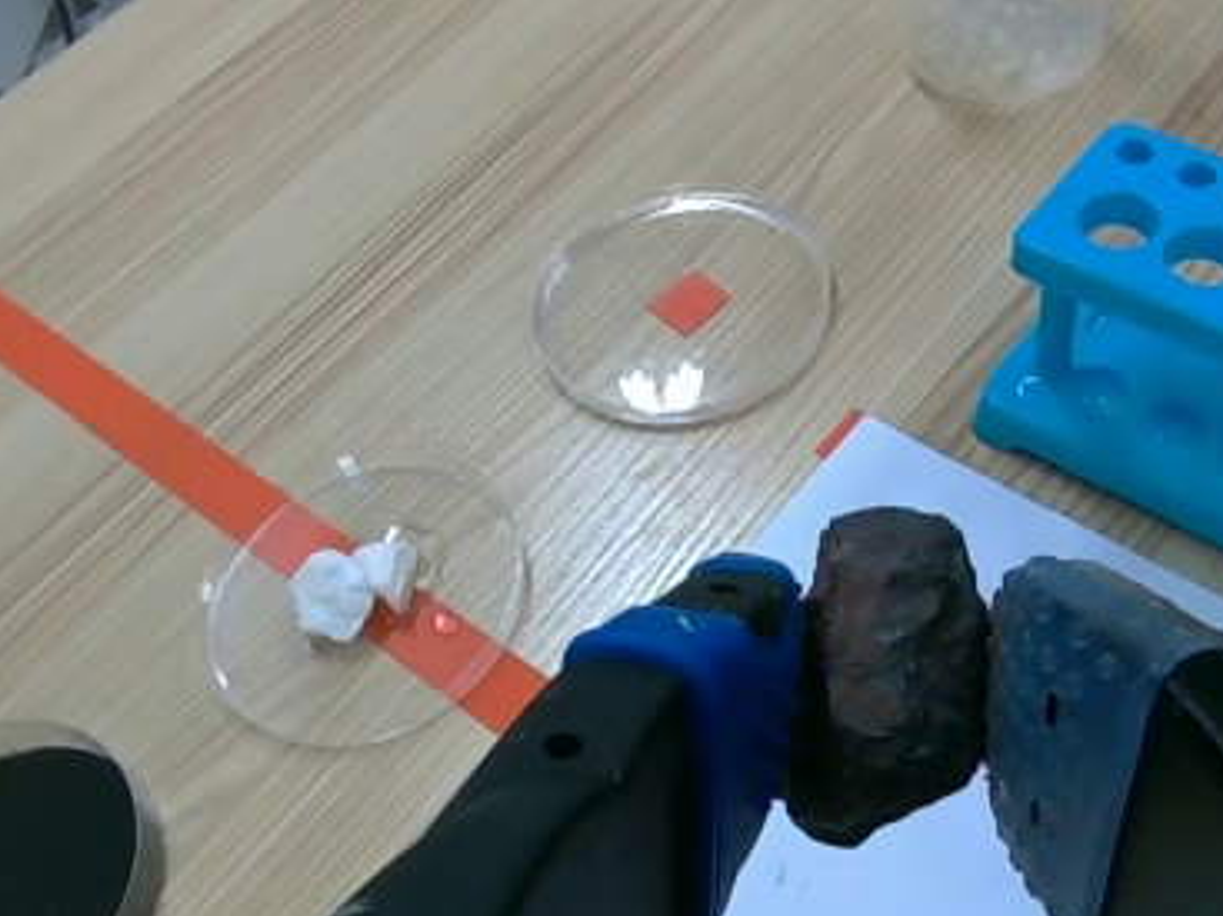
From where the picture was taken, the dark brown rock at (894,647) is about 6 in away.
